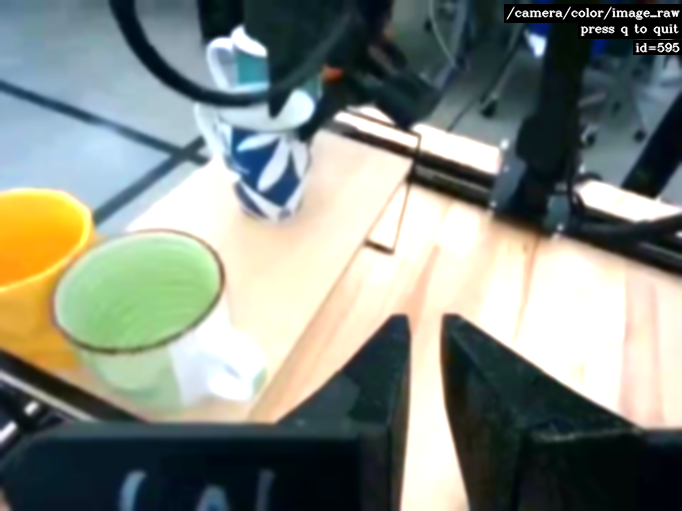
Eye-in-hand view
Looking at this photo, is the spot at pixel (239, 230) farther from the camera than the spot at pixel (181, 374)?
Yes.

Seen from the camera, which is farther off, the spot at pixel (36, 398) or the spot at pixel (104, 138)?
The spot at pixel (104, 138).

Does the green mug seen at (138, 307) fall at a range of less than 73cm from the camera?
Yes.

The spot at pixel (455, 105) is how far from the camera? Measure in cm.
265.9cm.

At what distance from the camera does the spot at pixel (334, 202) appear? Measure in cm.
48.1cm.

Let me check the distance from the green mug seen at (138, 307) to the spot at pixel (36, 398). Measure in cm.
9.8cm.

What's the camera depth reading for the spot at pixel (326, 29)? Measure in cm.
27.2cm.

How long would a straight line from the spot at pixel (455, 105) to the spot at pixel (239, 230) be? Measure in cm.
249.8cm.

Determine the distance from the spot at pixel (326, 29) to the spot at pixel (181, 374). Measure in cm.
21.4cm.

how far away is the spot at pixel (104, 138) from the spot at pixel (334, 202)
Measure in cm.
207.2cm.

